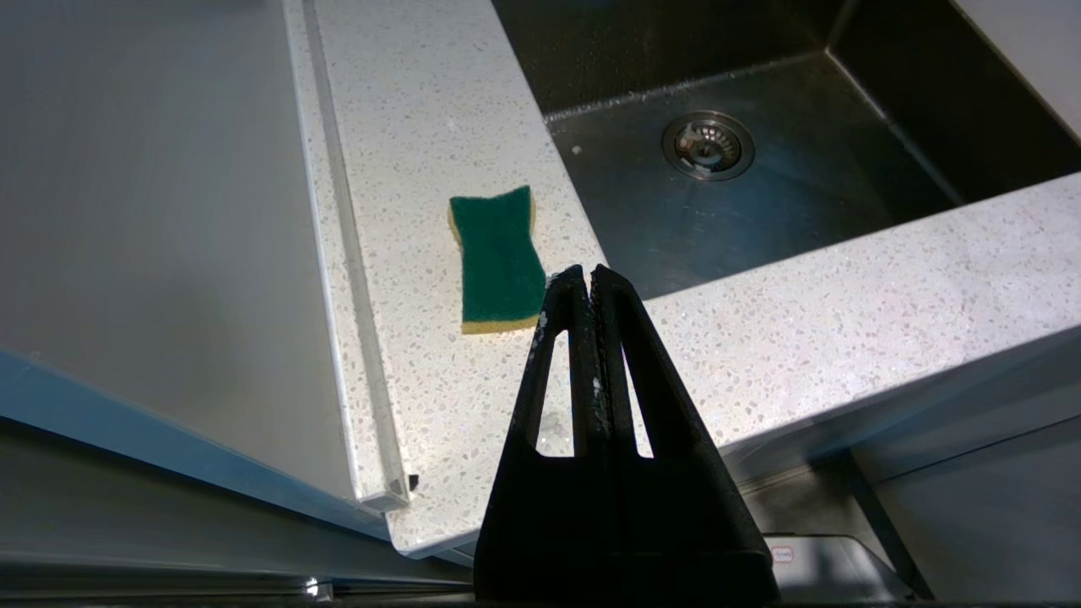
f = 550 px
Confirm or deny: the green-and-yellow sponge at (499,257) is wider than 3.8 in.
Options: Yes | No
No
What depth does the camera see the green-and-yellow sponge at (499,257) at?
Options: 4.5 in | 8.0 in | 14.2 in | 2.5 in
14.2 in
